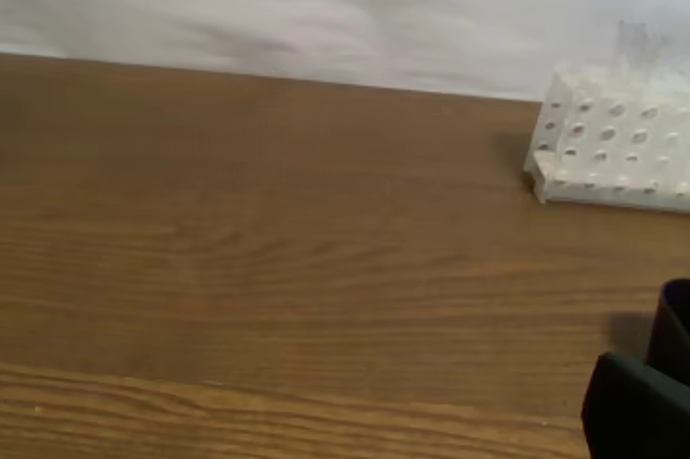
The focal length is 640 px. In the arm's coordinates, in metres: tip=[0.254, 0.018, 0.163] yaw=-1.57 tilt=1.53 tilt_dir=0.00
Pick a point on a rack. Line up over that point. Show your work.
Rack: pixel (677, 141)
Going straight down, the gripper lands: below the image
Gap right in the image ≈ 0.267 m
Gap up in the image ≈ 0.342 m
Image right, in the arm's axes = (cos(yaw), sin(yaw)) = (cos(-1.57), sin(-1.57)) = (0.001, -1.000)
Image up, in the arm's axes = (-sin(yaw), cos(yaw)) = (1.000, 0.001)
Move = gap right * image right + gap up * image up = 0.267 * (0.001, -1.000) + 0.342 * (1.000, 0.001) = (0.342, -0.267) m
Goal = tip + move = (0.254, 0.018) + (0.342, -0.267) = (0.596, -0.249) m
Length of the move = sqrt(0.342^2 + (-0.267)^2) = 0.434 m
Lined up before moving (within 0.02 m)? 0.434 >= 0.02, so no
